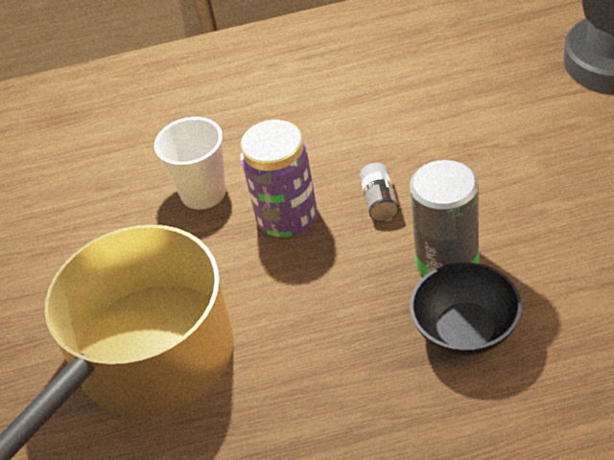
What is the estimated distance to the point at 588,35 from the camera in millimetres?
1224

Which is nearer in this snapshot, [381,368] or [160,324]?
[381,368]

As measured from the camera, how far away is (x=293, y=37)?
1.372m

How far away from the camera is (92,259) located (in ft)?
3.412

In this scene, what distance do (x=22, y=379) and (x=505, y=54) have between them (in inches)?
27.81

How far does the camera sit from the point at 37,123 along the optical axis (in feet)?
4.330

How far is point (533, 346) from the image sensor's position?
99.1cm

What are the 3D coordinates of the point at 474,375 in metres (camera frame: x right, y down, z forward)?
(0.161, 0.140, 0.978)

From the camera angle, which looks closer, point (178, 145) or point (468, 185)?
point (468, 185)

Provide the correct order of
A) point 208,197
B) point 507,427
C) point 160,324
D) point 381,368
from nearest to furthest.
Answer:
point 507,427 → point 381,368 → point 160,324 → point 208,197

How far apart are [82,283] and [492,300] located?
41.8 centimetres

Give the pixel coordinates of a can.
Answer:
[444,215]

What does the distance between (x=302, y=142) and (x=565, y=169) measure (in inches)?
12.07

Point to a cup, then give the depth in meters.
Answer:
(199, 174), 1.125 meters

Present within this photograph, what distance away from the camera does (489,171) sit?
1158 mm

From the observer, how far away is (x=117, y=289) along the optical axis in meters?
1.085

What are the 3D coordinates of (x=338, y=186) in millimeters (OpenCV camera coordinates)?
(36, -50, 1172)

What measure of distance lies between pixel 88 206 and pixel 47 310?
251mm

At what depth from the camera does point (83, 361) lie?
3.053 feet
